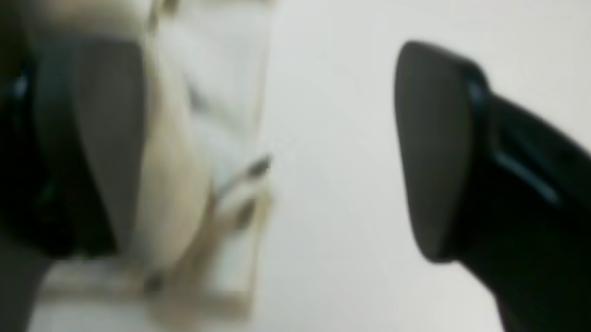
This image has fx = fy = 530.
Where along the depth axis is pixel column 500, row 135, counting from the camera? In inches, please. 3.2 inches
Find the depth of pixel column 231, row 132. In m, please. 0.224 meters
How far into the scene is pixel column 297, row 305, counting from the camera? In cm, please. 22.9 centimeters
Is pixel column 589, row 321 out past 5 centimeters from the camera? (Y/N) Y
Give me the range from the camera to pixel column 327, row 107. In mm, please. 246 millimeters
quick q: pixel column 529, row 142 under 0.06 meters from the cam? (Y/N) N
